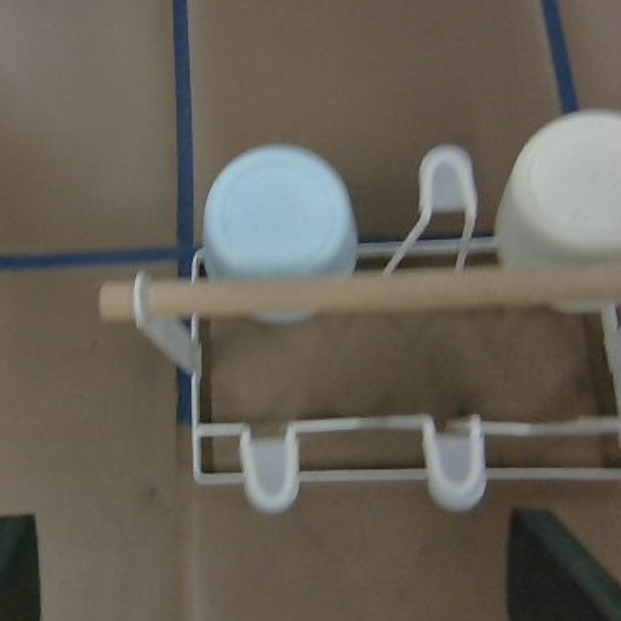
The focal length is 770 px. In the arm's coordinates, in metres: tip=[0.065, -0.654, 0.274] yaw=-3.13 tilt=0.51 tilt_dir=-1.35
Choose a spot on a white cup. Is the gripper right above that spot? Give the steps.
White cup: pixel (280, 222)
Spot straight below the gripper: (298, 551)
Gap right in the image ~ 0.004 m
Gap up in the image ~ 0.115 m
Image right, in the arm's axes = (cos(yaw), sin(yaw)) = (cos(-3.13), sin(-3.13)) = (-1.000, -0.012)
Image up, in the arm's axes = (-sin(yaw), cos(yaw)) = (0.012, -1.000)
Move = gap right * image right + gap up * image up = 0.004 * (-1.000, -0.012) + 0.115 * (0.012, -1.000) = (-0.003, -0.115) m
Goal = tip + move = (0.065, -0.654) + (-0.003, -0.115) = (0.062, -0.769) m
Distance to move = sqrt((-0.003)**2 + (-0.115)**2) = 0.115 m
Lined up (within 0.02 m)? 0.115 >= 0.02, so no
